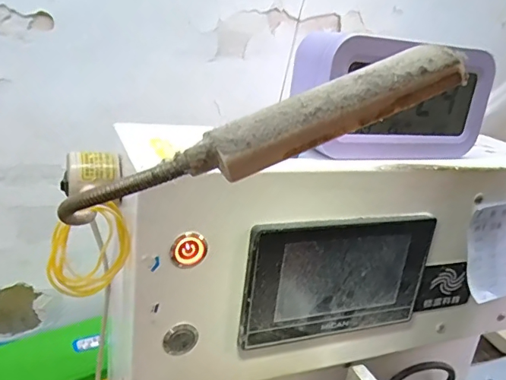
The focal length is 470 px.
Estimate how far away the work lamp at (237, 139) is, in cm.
15.4
